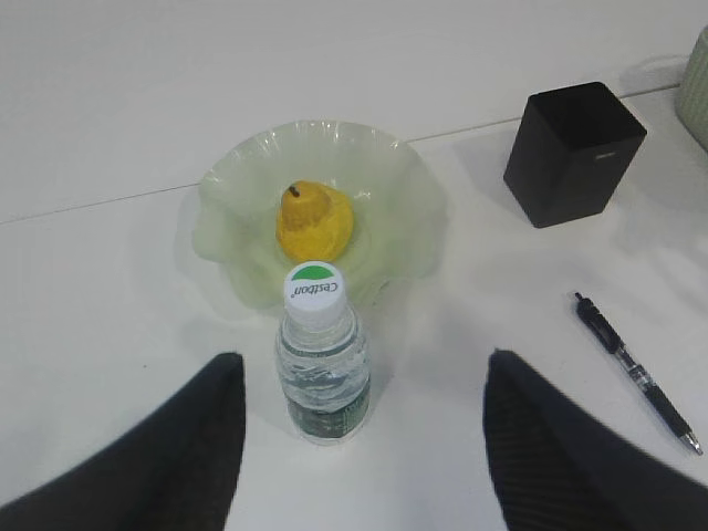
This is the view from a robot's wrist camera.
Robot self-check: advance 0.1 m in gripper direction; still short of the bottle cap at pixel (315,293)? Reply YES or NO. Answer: YES
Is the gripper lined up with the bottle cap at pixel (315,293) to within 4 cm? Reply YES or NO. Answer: NO
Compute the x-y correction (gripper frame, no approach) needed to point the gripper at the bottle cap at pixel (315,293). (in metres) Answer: 0.023 m to the left / 0.046 m down
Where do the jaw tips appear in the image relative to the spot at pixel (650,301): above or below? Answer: below
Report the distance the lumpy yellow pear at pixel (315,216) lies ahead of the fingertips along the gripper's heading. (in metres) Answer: 0.321 m
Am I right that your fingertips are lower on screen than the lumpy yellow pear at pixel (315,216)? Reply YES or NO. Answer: YES
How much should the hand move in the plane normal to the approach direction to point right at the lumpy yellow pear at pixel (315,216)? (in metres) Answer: 0.036 m to the left / 0.063 m down
